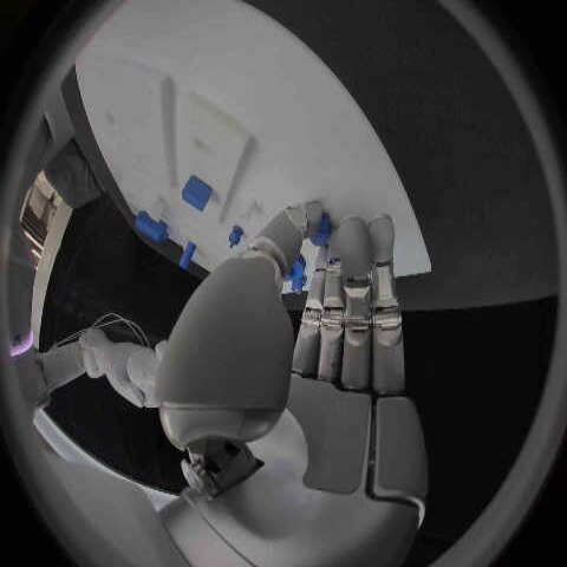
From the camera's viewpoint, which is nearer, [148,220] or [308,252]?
[308,252]

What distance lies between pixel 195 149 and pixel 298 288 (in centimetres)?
16.7

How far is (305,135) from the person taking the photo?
75mm

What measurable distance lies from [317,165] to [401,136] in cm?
5.3

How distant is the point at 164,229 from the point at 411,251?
1.214 feet

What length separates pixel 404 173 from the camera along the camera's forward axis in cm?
7.3

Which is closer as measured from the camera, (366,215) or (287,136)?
(287,136)

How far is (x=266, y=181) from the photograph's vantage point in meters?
0.111

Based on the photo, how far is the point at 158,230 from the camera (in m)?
0.234

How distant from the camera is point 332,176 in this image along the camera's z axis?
91 millimetres

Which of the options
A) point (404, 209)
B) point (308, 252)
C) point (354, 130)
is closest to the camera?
point (354, 130)

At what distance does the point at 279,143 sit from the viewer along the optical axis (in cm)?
8.4

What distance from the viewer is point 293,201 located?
0.119 metres

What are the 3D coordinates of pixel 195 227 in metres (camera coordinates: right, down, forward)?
(-0.132, -0.067, 0.204)

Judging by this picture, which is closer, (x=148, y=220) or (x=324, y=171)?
(x=324, y=171)

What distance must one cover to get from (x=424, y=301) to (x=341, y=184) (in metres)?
0.176

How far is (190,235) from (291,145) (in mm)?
217

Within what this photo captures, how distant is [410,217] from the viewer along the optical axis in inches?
3.50

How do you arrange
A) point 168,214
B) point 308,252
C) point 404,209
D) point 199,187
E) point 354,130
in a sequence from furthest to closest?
point 168,214, point 308,252, point 199,187, point 404,209, point 354,130

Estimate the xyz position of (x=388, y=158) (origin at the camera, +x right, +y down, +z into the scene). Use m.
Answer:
(0.055, -0.055, 0.067)

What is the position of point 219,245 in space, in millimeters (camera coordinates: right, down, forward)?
(-103, -49, 228)

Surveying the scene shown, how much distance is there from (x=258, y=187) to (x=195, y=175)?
0.057 meters

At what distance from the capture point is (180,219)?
0.208 metres
